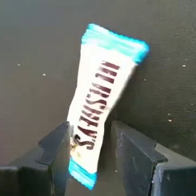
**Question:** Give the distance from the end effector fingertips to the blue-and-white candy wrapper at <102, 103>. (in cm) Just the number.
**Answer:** 1.9

